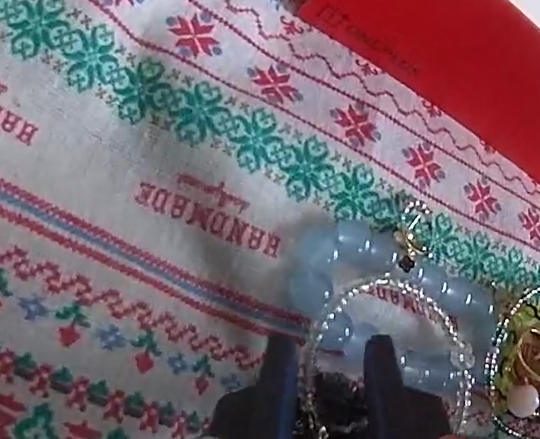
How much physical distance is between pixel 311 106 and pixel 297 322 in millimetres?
63

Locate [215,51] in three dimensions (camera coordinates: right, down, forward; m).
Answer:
(-0.016, -0.048, 0.141)

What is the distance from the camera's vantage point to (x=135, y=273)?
0.386 feet

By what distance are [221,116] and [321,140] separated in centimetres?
3.1

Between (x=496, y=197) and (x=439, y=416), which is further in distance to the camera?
(x=496, y=197)

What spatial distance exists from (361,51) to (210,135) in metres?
0.07

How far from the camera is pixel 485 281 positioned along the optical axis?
165 millimetres

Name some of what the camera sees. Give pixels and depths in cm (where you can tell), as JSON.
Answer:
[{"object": "red box", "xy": [482, 66], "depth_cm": 14.7}, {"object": "clear bead chain", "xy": [433, 304]}, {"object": "patterned cloth", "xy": [17, 117], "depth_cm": 10.9}, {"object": "pale blue bead bracelet", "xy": [316, 249]}]

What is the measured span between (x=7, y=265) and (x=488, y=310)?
14.7cm

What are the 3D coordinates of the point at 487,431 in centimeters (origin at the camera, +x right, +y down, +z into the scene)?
(7.3, 7.3, 15.2)

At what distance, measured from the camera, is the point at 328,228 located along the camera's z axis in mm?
143

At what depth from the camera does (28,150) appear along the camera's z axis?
0.360ft

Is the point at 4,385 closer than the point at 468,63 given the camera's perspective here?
Yes

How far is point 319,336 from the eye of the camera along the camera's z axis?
0.13 m

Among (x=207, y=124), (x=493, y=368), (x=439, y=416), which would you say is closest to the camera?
(x=439, y=416)

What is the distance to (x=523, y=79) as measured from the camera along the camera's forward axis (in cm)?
14.3

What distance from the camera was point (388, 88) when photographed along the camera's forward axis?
6.57 inches

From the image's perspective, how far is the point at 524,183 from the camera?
0.614ft
